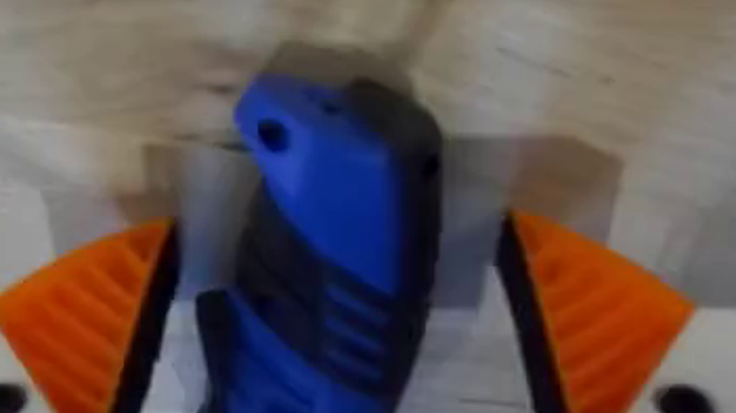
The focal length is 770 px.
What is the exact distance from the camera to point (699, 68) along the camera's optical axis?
0.190 m

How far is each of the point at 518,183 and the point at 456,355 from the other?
0.058 metres

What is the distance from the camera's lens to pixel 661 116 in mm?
195

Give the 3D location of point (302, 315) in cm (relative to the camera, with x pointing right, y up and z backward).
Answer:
(-1.5, -2.5, -17.2)

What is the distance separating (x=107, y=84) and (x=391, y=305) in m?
0.086

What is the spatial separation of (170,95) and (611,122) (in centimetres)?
10.9

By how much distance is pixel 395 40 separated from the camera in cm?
18.1

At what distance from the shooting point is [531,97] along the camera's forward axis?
0.191 meters

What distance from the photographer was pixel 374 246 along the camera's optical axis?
0.169 metres

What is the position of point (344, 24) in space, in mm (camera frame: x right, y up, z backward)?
(-6, 42, -179)

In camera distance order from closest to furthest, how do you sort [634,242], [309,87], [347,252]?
[347,252], [309,87], [634,242]

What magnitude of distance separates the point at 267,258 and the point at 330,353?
26mm

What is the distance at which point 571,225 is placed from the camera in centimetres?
20.8

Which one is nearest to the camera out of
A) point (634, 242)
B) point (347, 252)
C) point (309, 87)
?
point (347, 252)

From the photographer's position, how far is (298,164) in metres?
0.171

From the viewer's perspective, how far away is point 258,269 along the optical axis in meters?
0.174

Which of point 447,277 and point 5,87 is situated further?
point 447,277

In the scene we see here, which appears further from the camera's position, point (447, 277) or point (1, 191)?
point (447, 277)

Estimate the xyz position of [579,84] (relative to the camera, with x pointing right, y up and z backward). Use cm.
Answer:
(5.1, 2.9, -19.0)

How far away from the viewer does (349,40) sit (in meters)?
0.180

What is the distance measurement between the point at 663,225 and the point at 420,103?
0.076 metres

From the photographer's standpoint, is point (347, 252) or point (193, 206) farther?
point (193, 206)

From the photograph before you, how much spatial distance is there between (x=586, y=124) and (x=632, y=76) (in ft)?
0.051
